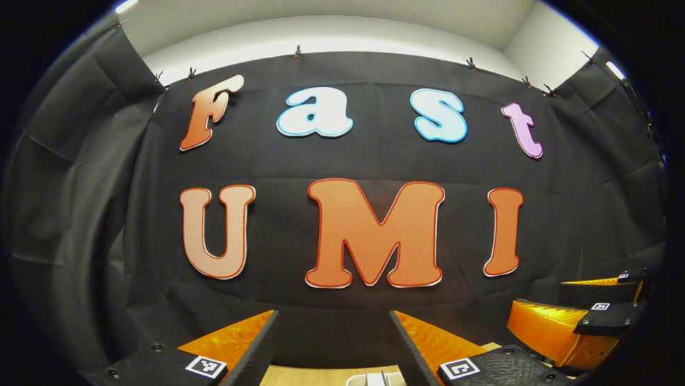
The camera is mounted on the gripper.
depth of the point at x=173, y=197 (cm): 65
camera-to-point at x=383, y=151 distance (cm): 64
the point at x=322, y=199 camera depth (cm): 59
sensor-to-point at x=371, y=284 distance (cm): 54
measured distance the point at x=173, y=197 to the point at x=322, y=199 (cm): 56
camera-to-point at x=224, y=228 distance (cm): 59
true distance the point at x=371, y=284 to the point at x=322, y=172 (cm): 37
the point at x=322, y=172 distance from lens (cm): 61
